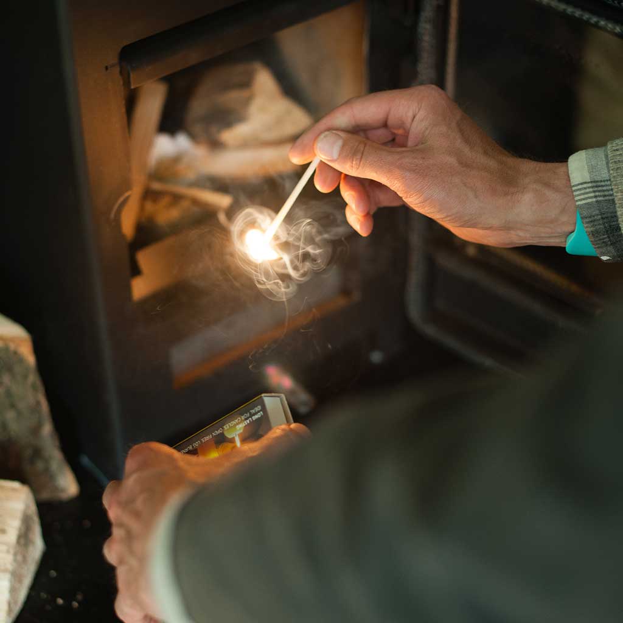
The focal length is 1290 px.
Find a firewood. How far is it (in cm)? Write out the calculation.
Position in the image: (142, 149)
Edge pixels: (127, 238), (153, 81)
Size in the image = √((153 − 127)² + (238 − 81)²) = 159 px
Actual size ≈ 11.1 cm
Distance = focal length × actual size / size in the image = 1290 × 11.1 / 159 = 90.1 cm
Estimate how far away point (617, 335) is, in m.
0.505
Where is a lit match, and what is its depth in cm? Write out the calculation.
Position in the image: (265, 238)
Edge pixels: (252, 258), (317, 157)
Size in the image = √((317 − 252)² + (258 − 157)²) = 120 px
Actual size ≈ 7.8 cm
Distance = focal length × actual size / size in the image = 1290 × 7.8 / 120 = 83.8 cm
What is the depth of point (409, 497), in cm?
51.3
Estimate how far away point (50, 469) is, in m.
0.903
